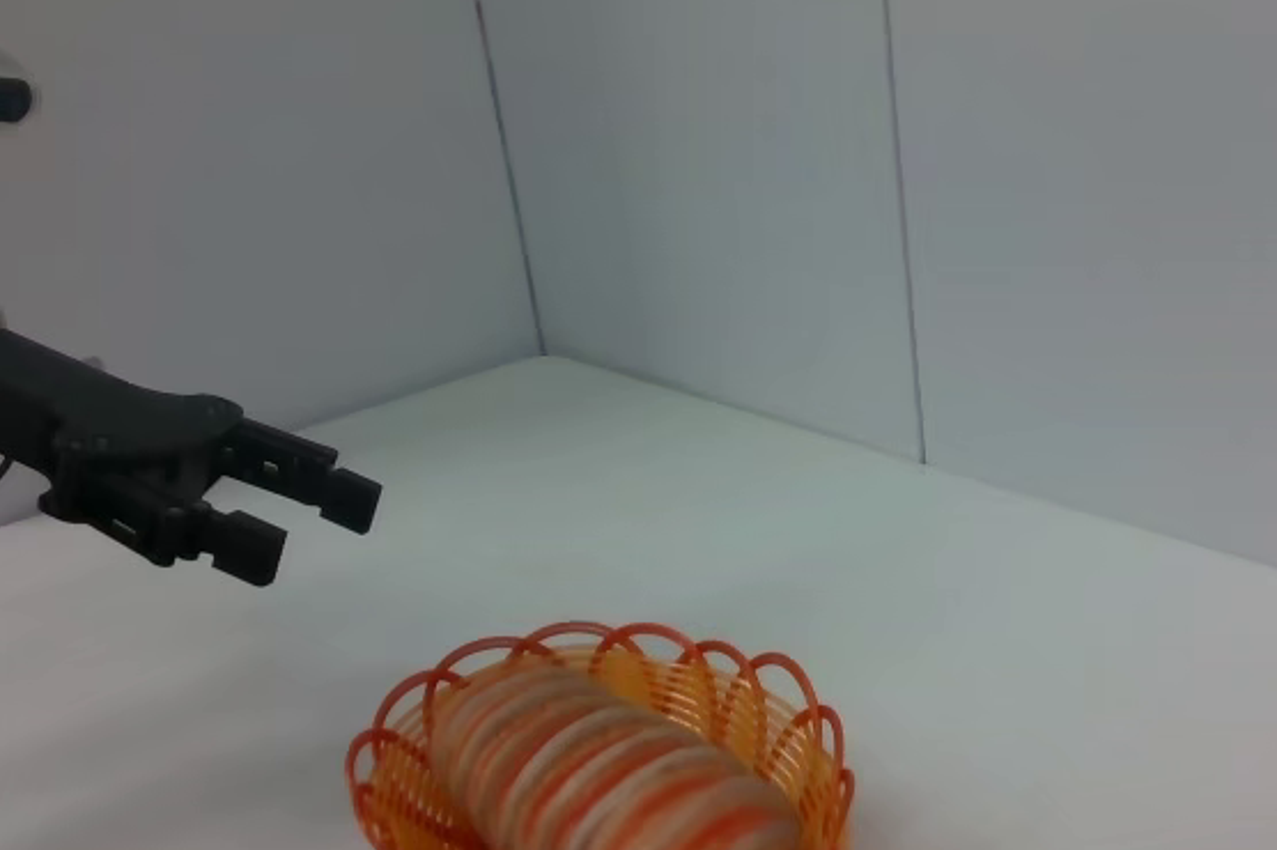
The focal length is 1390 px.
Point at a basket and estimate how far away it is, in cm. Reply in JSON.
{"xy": [701, 685], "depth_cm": 45.7}
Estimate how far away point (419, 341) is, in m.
0.964
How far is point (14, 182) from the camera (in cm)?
80.1
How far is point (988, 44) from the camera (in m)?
0.583
